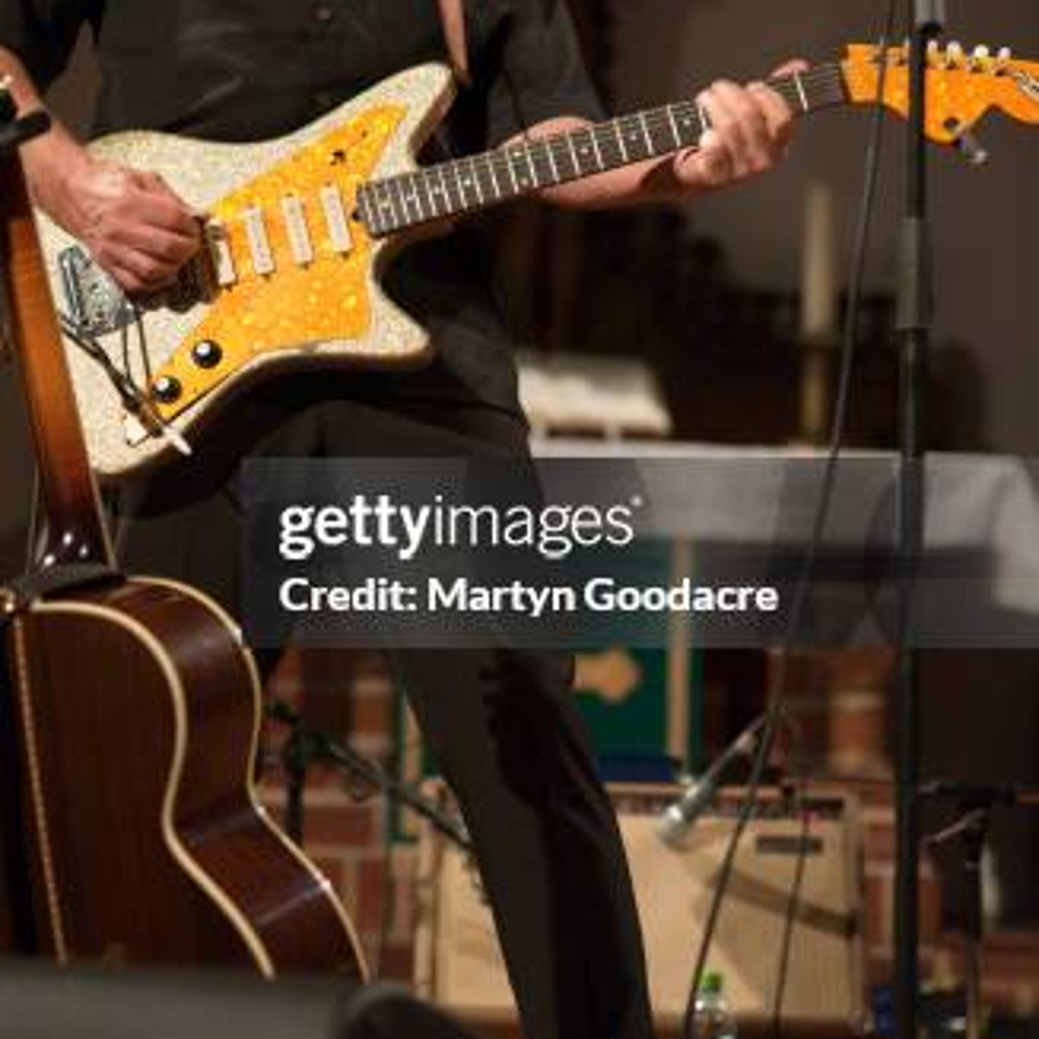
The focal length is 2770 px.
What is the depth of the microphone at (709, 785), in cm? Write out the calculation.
Edge pixels: (760, 717), (661, 841)
True size across the view ≈ 25.1 cm
Size in pixels = √((760 − 661)² + (841 − 717)²) = 159 px
Depth = focal length × true size / size in pixels = 2770 × 25.1 / 159 = 437.3 cm
